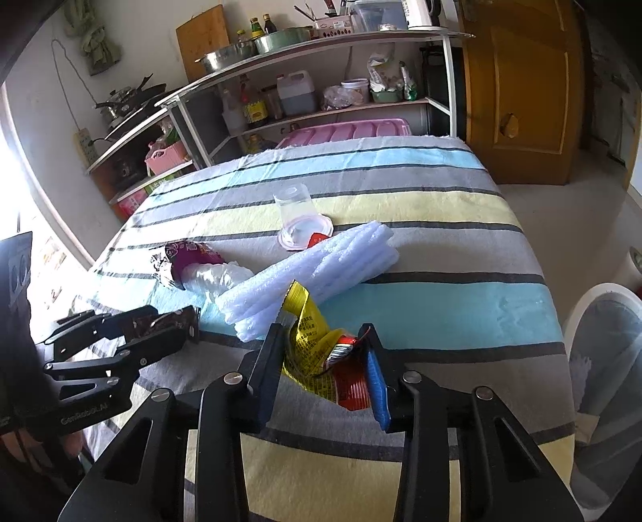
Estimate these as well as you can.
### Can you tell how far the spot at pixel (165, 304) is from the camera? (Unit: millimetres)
About 189 millimetres

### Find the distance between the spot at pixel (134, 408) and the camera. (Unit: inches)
About 4.9 inches

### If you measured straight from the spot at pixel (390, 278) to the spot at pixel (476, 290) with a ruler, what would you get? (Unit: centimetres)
About 5.7 centimetres

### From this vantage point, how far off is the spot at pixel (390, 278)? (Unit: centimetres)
About 15.2 centimetres

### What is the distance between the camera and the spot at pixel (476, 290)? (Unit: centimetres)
About 12.9 centimetres

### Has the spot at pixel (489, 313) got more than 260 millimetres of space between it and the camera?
Nope

